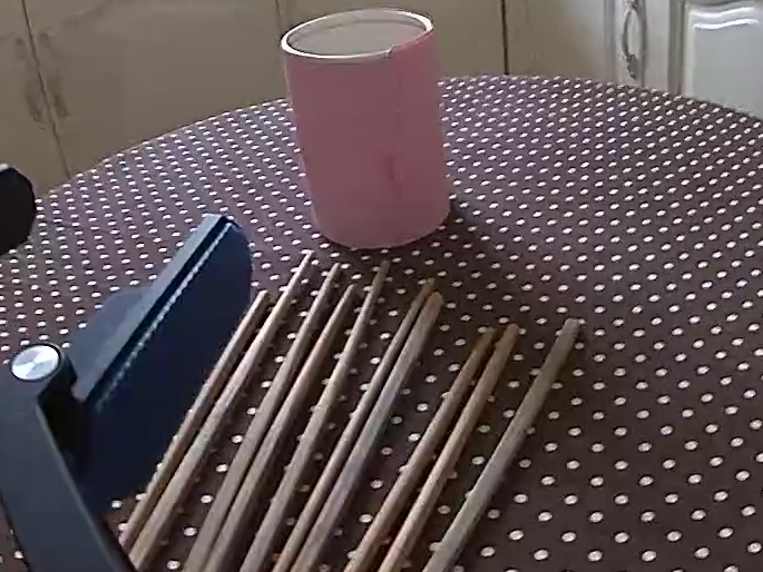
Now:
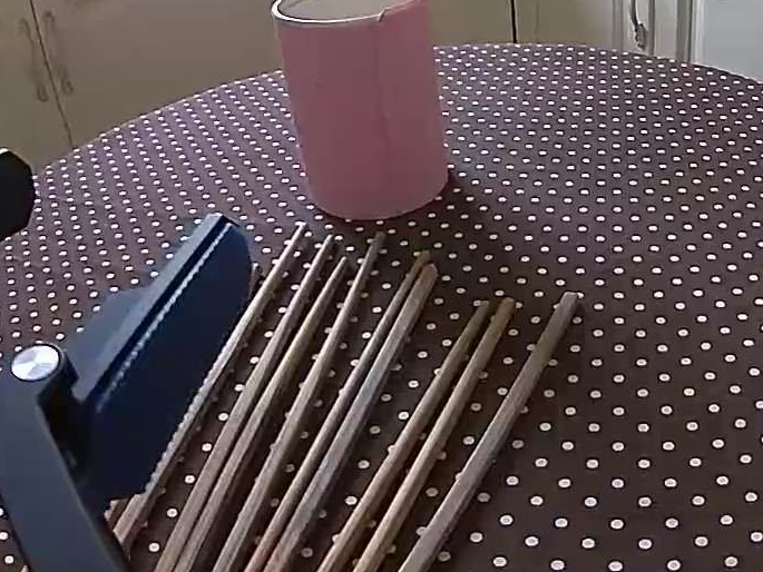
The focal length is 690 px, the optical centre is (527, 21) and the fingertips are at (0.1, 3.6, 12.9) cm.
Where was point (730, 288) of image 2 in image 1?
[725, 315]
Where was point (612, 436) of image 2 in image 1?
[615, 455]
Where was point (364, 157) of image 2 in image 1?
[370, 188]
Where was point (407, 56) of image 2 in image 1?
[412, 90]
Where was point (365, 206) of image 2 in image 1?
[371, 235]
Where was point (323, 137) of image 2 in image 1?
[330, 168]
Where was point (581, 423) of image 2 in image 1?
[586, 443]
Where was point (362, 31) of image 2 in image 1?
[370, 66]
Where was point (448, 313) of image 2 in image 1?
[454, 339]
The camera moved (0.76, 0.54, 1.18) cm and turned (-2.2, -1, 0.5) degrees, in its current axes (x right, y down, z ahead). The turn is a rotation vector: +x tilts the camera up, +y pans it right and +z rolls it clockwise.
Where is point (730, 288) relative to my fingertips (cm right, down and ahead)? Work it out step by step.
Same point in image 1: (725, 315)
Lens distortion: too large to triangulate
Estimated depth ≈ 27.7 cm
Right of the camera ≈ 8.9 cm
Down from the camera ≈ 11.7 cm
From the fingertips = (right, down, depth) − fingertips = (8.9, 11.7, 27.7) − (0.1, 3.6, 12.9) = (8.8, 8.1, 14.8) cm
Between the fingers? no
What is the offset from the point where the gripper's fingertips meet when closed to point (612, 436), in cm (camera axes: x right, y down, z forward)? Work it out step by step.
Same point in image 1: (615, 455)
Lens distortion: too large to triangulate
Estimated depth ≈ 20.8 cm
Right of the camera ≈ 3.0 cm
Down from the camera ≈ 14.5 cm
From the fingertips = (right, down, depth) − fingertips = (3.0, 14.5, 20.8) − (0.1, 3.6, 12.9) = (2.9, 10.9, 7.9) cm
Between the fingers? no
